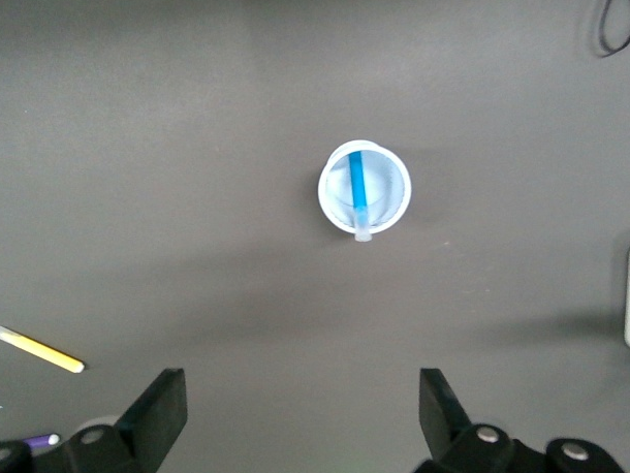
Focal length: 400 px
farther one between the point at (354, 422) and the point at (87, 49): point at (354, 422)
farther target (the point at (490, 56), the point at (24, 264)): point at (24, 264)
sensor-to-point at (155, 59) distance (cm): 47.2
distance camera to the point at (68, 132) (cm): 50.2
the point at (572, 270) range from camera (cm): 50.8
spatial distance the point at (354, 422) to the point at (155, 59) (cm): 56.1
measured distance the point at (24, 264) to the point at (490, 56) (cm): 65.9
